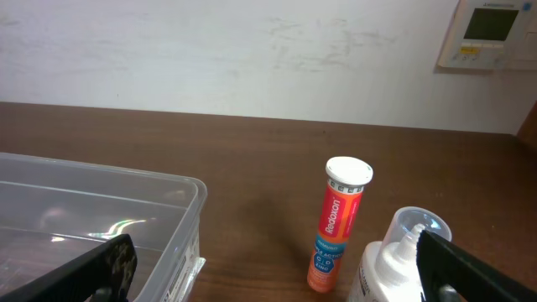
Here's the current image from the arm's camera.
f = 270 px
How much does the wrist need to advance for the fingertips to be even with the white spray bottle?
Looks like 0.045 meters.
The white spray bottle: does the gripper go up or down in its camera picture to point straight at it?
Down, in the camera frame.
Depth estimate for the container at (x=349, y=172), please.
I'd say 0.197 meters.
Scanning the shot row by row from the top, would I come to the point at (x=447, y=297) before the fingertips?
No.
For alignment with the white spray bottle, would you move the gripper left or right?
Should be right.
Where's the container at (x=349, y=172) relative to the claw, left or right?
Confirmed: right.
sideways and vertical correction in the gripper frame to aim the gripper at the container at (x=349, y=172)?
You'd move 0.060 meters to the right and 0.025 meters down.
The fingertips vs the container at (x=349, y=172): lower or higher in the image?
The fingertips are lower in the image.
